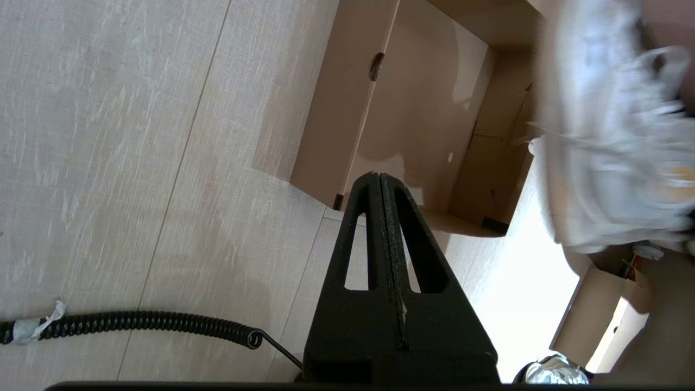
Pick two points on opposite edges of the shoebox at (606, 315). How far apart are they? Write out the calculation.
True size ≈ 27.6 cm
Endpoints: (583, 366), (624, 278)
Apparent size = sqrt((624 - 583)^2 + (366 - 278)^2) = 97 px
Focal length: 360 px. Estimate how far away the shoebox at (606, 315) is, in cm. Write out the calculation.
Depth = focal length * true size / apparent size = 360 * 27.6 / 97 = 102.4 cm
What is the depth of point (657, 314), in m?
1.171
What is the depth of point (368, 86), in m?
0.349
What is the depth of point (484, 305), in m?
0.794
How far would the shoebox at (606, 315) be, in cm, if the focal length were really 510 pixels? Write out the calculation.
Depth = focal length * true size / apparent size = 510 * 27.6 / 97 = 145.1 cm
